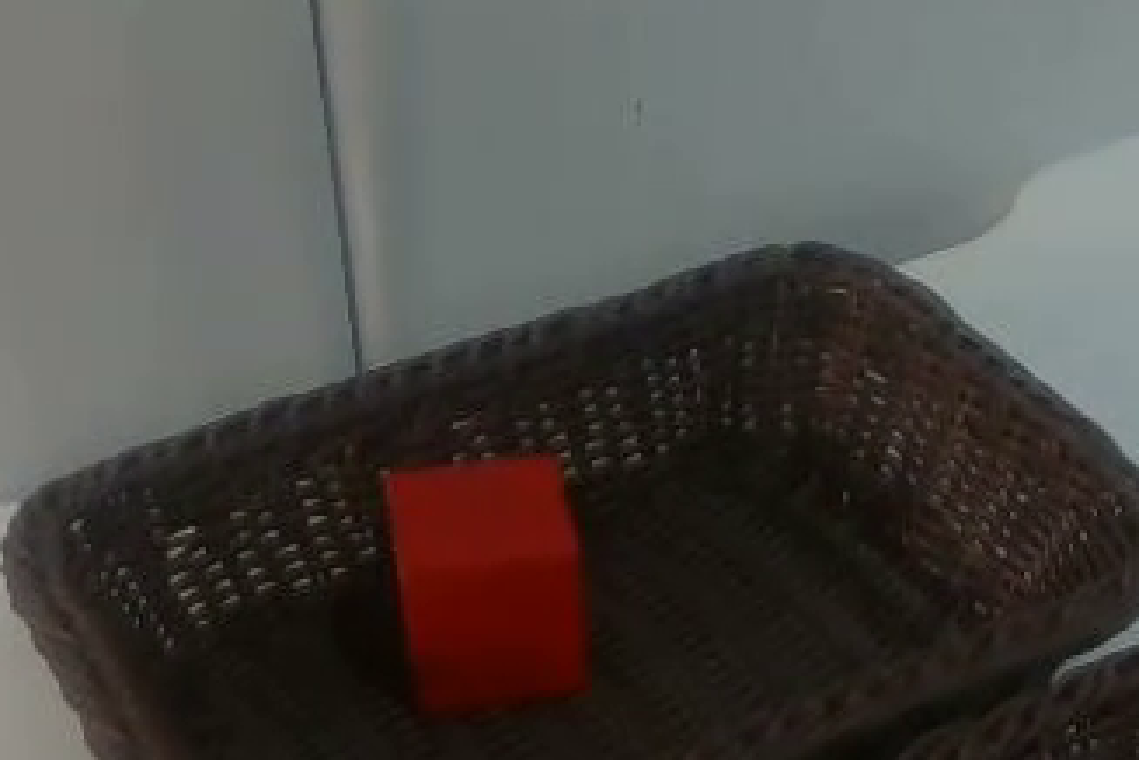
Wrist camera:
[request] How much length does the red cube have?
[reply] 68 millimeters end to end.
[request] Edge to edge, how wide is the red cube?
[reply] It's about 48 millimeters across.
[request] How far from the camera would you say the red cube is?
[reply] Approximately 581 millimeters.
